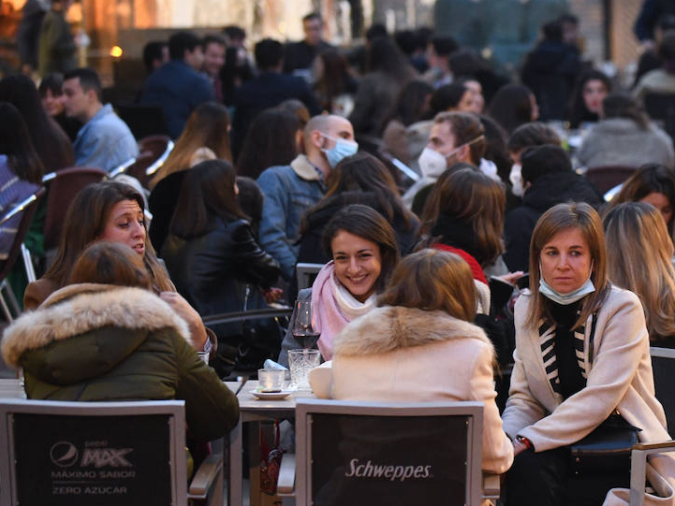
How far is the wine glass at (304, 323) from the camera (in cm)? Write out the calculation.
Endpoints: (299, 292), (312, 348)
Real size ≈ 19.4 cm
Apparent size = √((312 - 299)² + (348 - 292)²) = 57 px
Focal length ≈ 3210 px
Depth = focal length · real size / apparent size = 3210 · 19.4 / 57 = 1092.5 cm
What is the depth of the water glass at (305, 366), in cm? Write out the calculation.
Endpoints: (304, 348), (304, 391)
Real size ≈ 13.9 cm
Apparent size = 391 - 348 = 43 px
Depth = focal length · real size / apparent size = 3210 · 13.9 / 43 = 1037.7 cm
